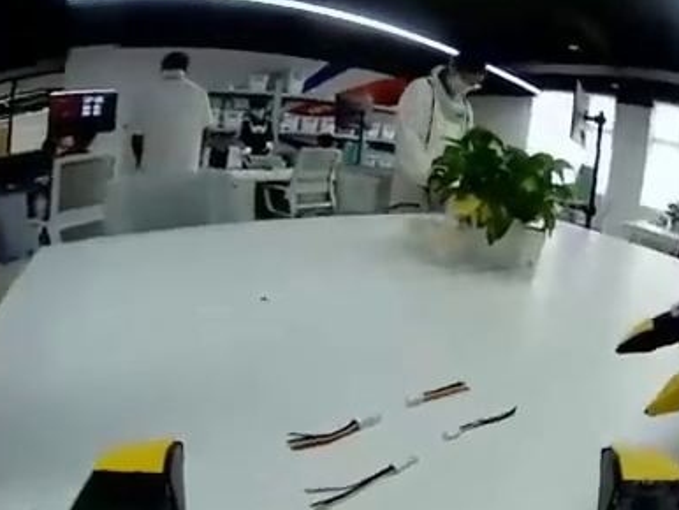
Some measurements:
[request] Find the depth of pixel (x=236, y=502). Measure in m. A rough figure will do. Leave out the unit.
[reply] 0.2
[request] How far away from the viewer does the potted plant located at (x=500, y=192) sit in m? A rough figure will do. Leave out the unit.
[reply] 0.8
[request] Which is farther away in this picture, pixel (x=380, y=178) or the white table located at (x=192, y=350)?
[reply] pixel (x=380, y=178)
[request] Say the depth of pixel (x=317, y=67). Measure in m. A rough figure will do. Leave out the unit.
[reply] 5.9
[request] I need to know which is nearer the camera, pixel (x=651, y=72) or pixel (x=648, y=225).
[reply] pixel (x=648, y=225)
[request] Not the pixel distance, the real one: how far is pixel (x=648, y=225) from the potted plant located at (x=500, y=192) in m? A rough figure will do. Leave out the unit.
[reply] 3.4
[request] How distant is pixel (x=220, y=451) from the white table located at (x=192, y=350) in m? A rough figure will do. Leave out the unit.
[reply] 0.2
